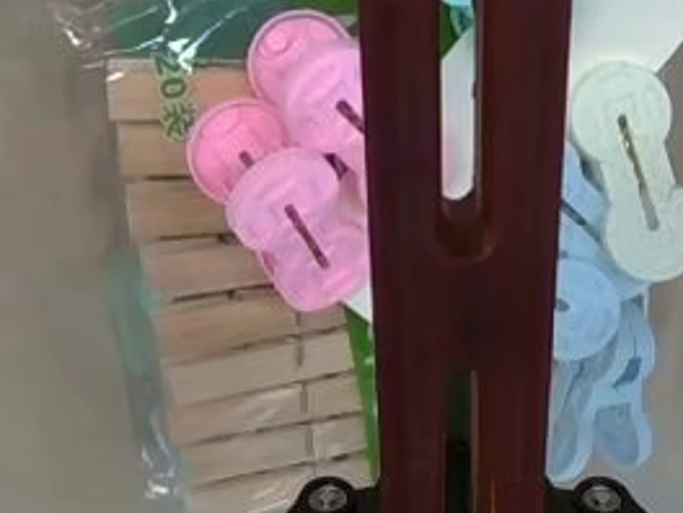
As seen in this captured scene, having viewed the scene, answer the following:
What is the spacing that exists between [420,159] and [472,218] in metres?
0.012

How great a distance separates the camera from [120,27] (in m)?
0.233

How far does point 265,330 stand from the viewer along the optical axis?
10.26 inches

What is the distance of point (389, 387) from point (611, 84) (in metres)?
0.149

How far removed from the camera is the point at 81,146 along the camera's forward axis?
0.276 metres

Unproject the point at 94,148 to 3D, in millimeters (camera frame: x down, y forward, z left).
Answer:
(-29, 276, 66)

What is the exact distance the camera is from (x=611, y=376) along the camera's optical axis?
0.274 m

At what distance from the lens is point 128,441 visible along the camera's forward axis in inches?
12.74

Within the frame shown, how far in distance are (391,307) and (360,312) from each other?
0.143 m

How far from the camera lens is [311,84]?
216mm

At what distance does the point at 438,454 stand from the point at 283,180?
10.6 centimetres

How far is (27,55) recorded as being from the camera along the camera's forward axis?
26.4 cm

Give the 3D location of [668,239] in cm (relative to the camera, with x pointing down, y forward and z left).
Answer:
(-0.4, 24.4, -8.0)

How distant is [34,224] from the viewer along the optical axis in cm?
28.7

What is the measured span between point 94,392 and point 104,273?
0.135 feet

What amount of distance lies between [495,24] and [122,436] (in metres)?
0.252

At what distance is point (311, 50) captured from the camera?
0.734ft

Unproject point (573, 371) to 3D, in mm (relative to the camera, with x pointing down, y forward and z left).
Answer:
(31, 274, -63)
